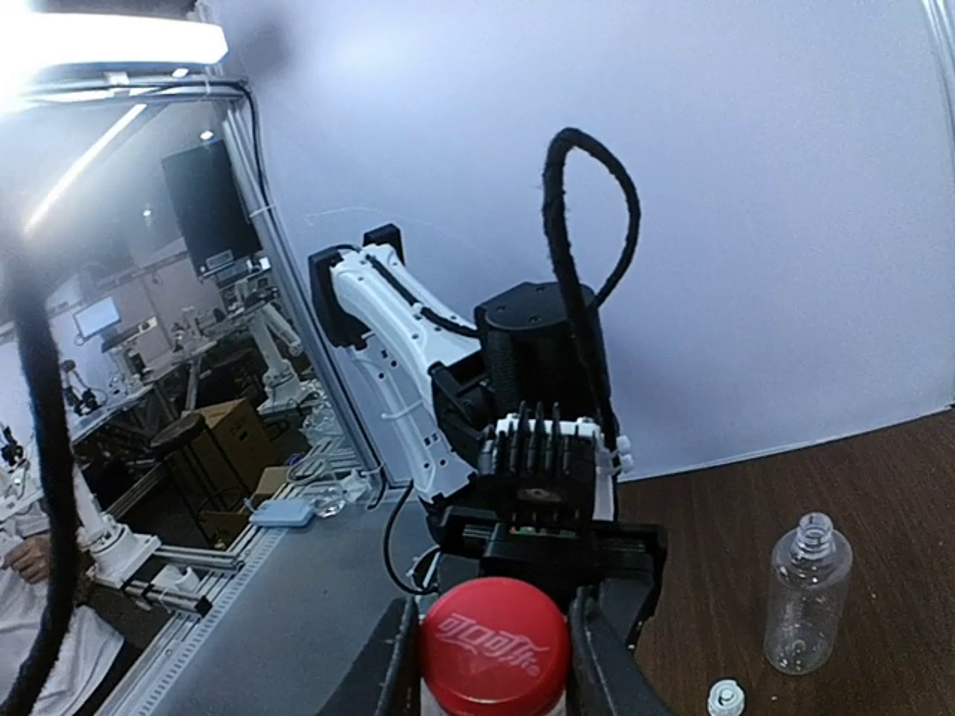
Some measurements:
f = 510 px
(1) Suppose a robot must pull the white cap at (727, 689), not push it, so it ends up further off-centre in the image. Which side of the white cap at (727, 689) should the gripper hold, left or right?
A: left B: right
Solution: B
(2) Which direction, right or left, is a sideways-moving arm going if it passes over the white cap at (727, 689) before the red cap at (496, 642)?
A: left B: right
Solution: A
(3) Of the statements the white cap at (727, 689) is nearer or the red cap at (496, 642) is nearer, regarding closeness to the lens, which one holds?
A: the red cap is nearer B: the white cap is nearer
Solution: A
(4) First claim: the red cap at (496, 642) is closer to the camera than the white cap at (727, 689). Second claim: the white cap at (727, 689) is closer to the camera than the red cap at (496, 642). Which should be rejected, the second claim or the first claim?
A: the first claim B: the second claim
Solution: B
